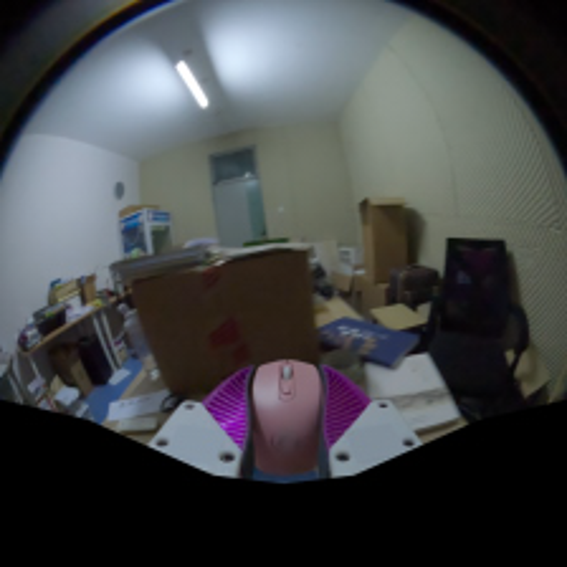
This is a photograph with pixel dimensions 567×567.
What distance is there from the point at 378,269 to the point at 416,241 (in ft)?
1.666

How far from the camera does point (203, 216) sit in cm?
356.3

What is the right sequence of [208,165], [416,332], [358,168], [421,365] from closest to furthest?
[421,365] < [416,332] < [358,168] < [208,165]

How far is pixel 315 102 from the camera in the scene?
2560 mm

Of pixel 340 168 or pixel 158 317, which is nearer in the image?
pixel 158 317

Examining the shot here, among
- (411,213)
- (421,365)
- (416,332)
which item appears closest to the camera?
(421,365)

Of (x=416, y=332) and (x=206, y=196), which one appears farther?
(x=206, y=196)

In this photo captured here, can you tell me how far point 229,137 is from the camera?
330.5cm

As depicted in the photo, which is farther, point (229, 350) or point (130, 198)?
point (130, 198)

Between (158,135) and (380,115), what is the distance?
3.380 meters

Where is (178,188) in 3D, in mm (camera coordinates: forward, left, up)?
(3463, 1931, 1729)

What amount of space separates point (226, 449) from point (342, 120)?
13.673ft

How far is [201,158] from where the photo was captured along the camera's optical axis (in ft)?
11.052

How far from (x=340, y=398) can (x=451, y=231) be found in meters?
1.836

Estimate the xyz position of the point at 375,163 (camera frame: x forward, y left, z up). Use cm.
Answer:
(235.2, -117.5, 152.9)

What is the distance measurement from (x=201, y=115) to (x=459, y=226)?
358.3 cm

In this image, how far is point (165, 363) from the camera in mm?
455

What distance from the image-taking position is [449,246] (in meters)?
1.004

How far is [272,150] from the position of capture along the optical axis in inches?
132.62

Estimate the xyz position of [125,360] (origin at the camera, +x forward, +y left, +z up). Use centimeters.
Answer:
(196.7, 186.0, -91.3)

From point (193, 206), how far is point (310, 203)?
2035mm

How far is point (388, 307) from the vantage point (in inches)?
58.43

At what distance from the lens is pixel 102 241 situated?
2.396 metres
